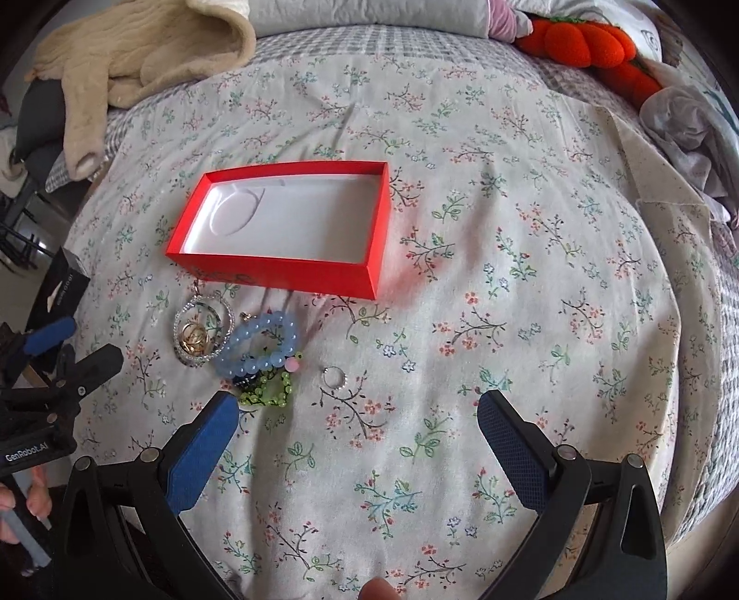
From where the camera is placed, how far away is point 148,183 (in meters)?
0.308

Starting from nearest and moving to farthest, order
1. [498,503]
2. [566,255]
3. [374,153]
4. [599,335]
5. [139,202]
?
[498,503], [599,335], [566,255], [374,153], [139,202]

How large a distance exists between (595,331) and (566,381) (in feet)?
0.193

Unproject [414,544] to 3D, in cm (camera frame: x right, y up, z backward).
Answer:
(3.8, -17.1, -15.2)

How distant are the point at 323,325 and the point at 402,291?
0.067 meters

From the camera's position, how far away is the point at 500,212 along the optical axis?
0.232 metres

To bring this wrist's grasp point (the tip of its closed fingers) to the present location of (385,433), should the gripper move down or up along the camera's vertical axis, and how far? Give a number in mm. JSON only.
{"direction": "down", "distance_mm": 48}

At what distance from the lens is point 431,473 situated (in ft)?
0.564

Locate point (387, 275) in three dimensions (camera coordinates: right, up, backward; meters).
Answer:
(0.021, 0.029, -0.229)

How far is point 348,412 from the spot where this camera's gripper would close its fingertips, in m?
0.073

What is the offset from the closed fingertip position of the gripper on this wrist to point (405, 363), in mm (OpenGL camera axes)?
(31, -2, -75)

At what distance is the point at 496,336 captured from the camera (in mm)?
203

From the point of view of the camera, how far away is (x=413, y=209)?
246mm

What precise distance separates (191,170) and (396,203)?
0.940ft

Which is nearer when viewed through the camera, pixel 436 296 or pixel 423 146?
pixel 436 296

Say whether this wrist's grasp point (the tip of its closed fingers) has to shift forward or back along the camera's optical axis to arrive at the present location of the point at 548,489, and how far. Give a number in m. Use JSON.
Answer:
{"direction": "back", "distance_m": 0.078}

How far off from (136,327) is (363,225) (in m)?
0.261

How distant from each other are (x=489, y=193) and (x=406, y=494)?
0.893ft

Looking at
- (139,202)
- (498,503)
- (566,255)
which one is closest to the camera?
(498,503)

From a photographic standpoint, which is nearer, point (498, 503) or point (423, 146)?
point (498, 503)

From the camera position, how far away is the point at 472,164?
0.848ft

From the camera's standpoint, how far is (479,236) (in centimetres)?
22.8

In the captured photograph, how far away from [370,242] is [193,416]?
0.667 ft

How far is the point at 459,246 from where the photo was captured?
0.229 meters

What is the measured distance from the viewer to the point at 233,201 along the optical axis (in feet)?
0.770

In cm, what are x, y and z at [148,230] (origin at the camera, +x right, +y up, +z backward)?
(-27.3, 10.5, -27.8)
